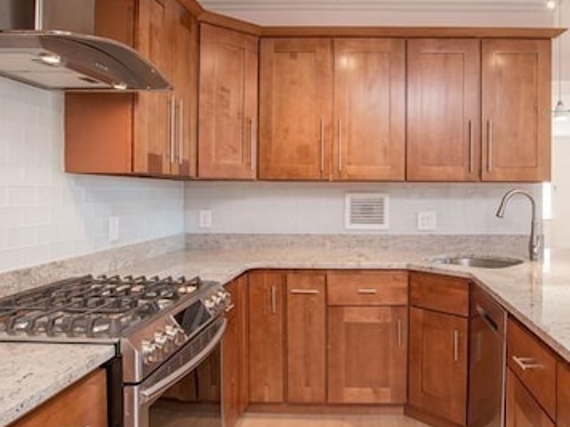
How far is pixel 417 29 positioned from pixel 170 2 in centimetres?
137

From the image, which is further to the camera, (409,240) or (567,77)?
(567,77)

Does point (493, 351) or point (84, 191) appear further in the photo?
point (84, 191)

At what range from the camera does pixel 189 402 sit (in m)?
1.68

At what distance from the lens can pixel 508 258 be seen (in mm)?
2778

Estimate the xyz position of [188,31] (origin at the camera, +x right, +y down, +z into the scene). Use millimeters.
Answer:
(-490, -962, 2595)

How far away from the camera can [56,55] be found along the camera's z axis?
1591mm

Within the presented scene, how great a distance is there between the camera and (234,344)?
2.51m

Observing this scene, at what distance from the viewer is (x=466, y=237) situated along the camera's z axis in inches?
117

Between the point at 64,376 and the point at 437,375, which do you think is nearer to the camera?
the point at 64,376

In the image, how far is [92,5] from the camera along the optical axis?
183 centimetres

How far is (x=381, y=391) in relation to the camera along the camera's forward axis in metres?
2.59

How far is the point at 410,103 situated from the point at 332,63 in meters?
0.53

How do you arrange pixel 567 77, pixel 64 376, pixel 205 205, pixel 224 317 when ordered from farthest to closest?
pixel 567 77
pixel 205 205
pixel 224 317
pixel 64 376

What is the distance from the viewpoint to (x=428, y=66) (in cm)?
274

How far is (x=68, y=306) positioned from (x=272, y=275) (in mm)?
1206

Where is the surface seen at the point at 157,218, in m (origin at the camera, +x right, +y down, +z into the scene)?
(-0.73, 0.03, 2.99)

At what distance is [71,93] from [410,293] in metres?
1.87

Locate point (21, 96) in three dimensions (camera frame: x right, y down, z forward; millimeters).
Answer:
(-971, -445, 1979)

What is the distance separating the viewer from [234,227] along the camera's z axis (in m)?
3.27

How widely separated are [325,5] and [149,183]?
1597 millimetres

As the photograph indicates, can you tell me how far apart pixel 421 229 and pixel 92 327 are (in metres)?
2.20

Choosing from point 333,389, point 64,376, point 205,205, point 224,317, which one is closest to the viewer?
point 64,376
